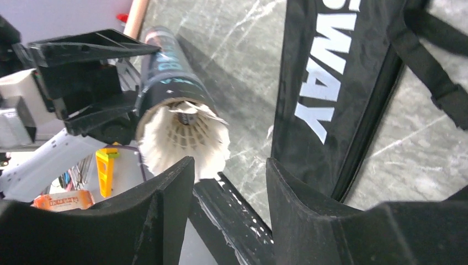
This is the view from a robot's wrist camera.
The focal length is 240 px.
**Relative to my gripper, is the white feather shuttlecock on the left or the right?
A) right
B) left**
B

**How far does the TCP still need to travel forward to reach the level of the white feather shuttlecock?
A) 7.1 inches
B) 1.6 inches
C) 14.9 inches
D) 3.4 inches**
B

